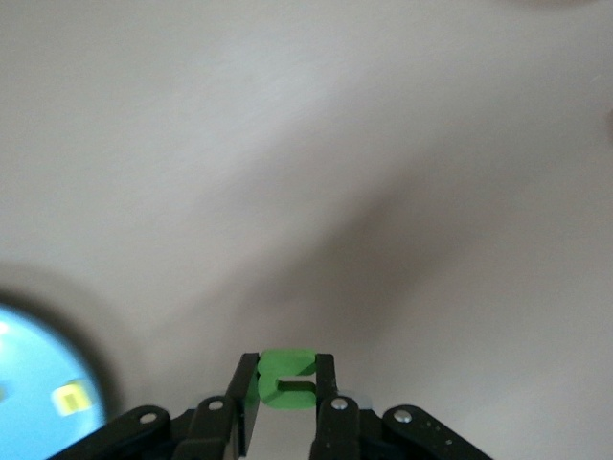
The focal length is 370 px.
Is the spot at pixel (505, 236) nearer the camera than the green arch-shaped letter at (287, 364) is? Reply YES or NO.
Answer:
NO
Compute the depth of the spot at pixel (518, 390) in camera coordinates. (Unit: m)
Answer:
Roughly 0.306 m.
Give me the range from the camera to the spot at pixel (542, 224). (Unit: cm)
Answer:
The spot at pixel (542, 224) sits about 26.9 cm away.
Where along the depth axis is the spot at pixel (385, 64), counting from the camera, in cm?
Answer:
Depth: 23.8 cm.
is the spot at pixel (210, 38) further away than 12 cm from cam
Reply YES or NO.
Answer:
YES
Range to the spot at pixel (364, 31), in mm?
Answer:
233 mm.
